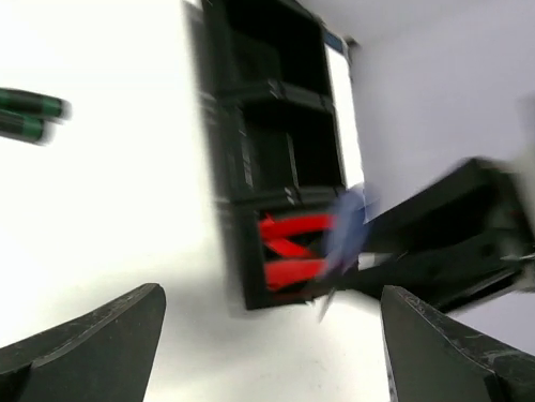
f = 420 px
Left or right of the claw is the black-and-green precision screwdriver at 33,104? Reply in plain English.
The black-and-green precision screwdriver at 33,104 is positioned to the gripper's left.

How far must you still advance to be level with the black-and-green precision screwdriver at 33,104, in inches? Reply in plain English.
Ignoring sideways offset, the black-and-green precision screwdriver at 33,104 is ahead of the fingertips along the gripper's axis by 8.1 in.

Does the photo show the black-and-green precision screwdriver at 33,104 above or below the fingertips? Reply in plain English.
The black-and-green precision screwdriver at 33,104 appears above the fingertips in the photo.

